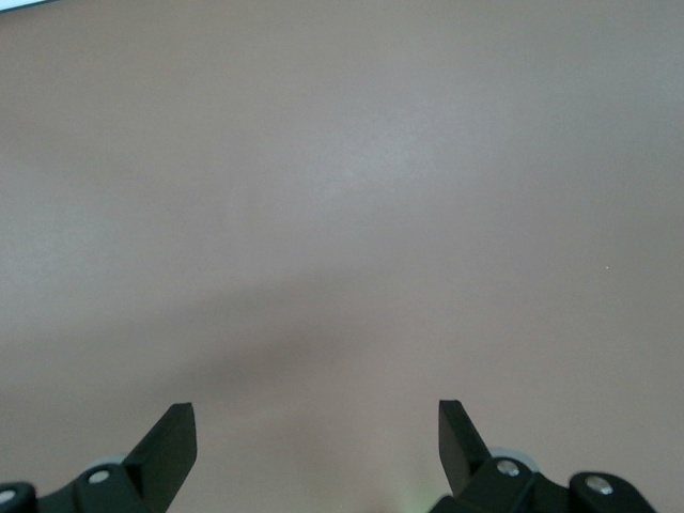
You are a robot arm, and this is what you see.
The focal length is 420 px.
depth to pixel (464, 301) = 65.3 cm
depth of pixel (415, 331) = 65.7 cm
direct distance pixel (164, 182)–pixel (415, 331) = 45.3 cm
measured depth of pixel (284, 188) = 63.4 cm
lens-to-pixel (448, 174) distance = 63.5 cm
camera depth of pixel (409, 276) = 64.8 cm
